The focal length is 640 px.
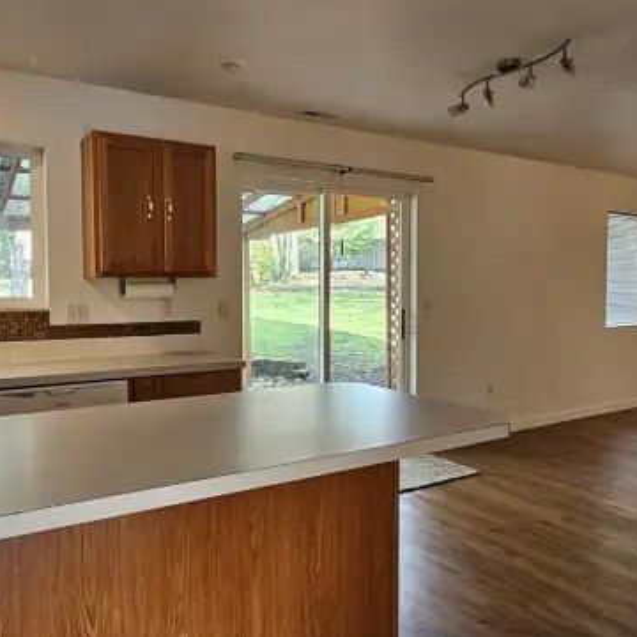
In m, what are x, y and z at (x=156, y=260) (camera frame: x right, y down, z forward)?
(-0.92, -0.33, 3.66)

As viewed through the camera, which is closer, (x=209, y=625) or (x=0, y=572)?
(x=0, y=572)

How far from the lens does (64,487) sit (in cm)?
132

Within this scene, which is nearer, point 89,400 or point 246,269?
point 89,400

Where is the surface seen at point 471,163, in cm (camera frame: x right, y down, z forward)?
(132, -134, 545)

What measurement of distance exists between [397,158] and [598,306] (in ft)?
9.75

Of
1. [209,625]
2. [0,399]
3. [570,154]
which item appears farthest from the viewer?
[570,154]

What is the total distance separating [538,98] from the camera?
3842 millimetres

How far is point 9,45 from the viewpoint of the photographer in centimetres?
307

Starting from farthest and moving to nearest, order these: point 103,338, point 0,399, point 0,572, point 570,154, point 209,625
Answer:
point 570,154
point 103,338
point 0,399
point 209,625
point 0,572

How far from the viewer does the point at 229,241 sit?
4.28 meters

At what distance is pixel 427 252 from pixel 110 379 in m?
2.88

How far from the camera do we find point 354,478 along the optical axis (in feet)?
6.30

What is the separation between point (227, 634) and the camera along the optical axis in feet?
5.68

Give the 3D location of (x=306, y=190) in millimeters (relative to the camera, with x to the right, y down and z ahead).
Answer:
(-80, -946, 4683)

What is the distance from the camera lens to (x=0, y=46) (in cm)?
309

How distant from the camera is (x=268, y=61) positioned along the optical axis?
3.27 metres

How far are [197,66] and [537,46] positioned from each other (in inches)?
67.9

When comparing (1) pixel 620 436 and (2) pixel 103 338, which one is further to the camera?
(1) pixel 620 436

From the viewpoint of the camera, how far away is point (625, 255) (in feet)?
22.8

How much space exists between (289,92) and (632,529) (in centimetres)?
319

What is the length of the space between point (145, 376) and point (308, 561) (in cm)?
177

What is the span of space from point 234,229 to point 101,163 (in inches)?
41.6
